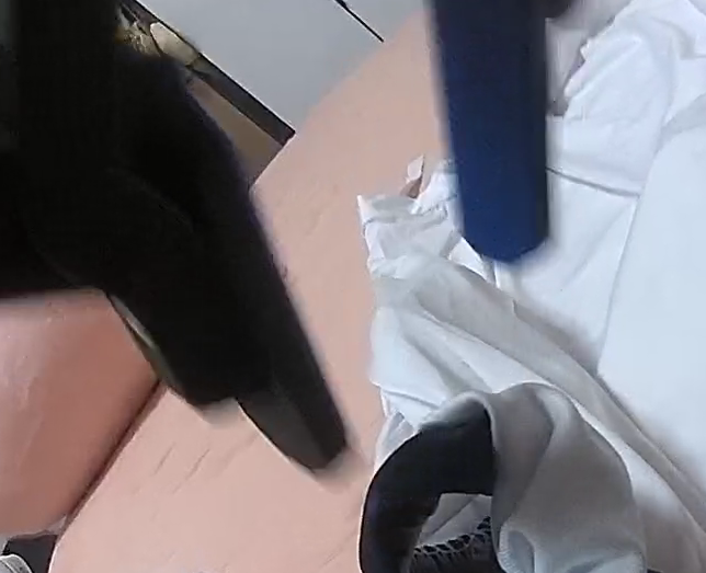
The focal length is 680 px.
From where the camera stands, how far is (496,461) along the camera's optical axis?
0.364ft

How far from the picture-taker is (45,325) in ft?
2.96

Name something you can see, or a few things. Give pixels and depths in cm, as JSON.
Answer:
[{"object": "pink pillow", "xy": [18, 411], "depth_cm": 90.7}]

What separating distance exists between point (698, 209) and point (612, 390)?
78 mm

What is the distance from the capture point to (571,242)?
306mm

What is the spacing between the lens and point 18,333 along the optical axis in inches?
35.28

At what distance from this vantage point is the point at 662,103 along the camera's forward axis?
309 millimetres

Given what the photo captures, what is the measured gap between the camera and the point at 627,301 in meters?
0.24

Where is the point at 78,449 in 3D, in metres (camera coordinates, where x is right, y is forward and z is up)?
(-0.439, 0.969, -0.235)

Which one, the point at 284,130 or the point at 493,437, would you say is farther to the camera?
the point at 284,130

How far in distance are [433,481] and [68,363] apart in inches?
36.19

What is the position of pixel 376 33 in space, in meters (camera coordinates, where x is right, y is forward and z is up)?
(0.043, 2.235, 0.872)

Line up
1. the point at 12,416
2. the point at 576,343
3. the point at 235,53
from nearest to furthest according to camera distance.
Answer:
the point at 576,343
the point at 12,416
the point at 235,53

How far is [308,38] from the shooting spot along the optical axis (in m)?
2.23

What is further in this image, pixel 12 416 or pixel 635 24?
pixel 12 416

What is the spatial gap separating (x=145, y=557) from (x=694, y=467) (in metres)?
0.58

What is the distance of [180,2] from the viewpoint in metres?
2.13

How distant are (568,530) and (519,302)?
219mm
